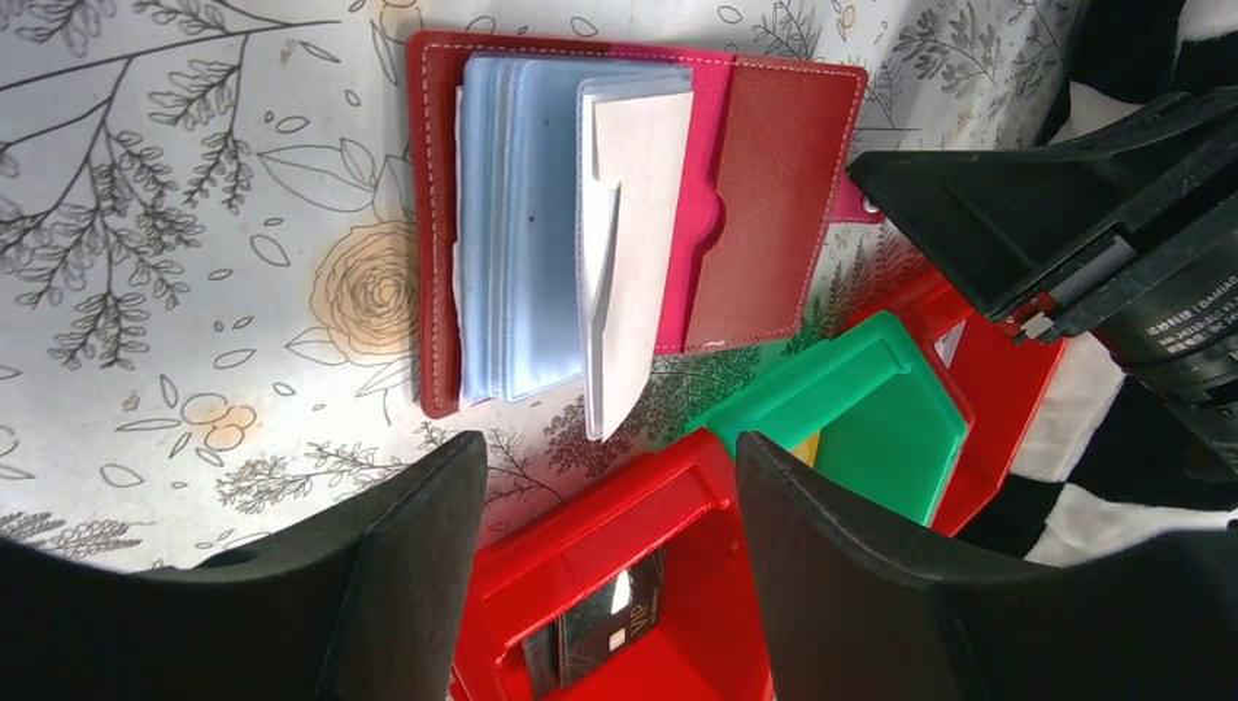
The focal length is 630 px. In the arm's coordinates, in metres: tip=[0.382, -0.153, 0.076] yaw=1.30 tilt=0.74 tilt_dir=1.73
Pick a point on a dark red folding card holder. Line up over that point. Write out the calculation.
Dark red folding card holder: pixel (793, 98)
Where the gripper would land: (504, 349)
Gap right in the picture ≈ 0.112 m
Gap up in the picture ≈ 0.056 m
Picture right, in the arm's axes = (cos(yaw), sin(yaw)) = (cos(1.30), sin(1.30)) = (0.267, 0.964)
Picture up, in the arm's axes = (-sin(yaw), cos(yaw)) = (-0.964, 0.267)
Move = gap right * picture right + gap up * picture up = 0.112 * (0.267, 0.964) + 0.056 * (-0.964, 0.267) = (-0.024, 0.123) m
Goal = tip + move = (0.382, -0.153) + (-0.024, 0.123) = (0.358, -0.030) m
Distance to move = sqrt((-0.024)^2 + 0.123^2) = 0.125 m
Lined up before the move (within 0.02 m)? 0.125 >= 0.02, so no
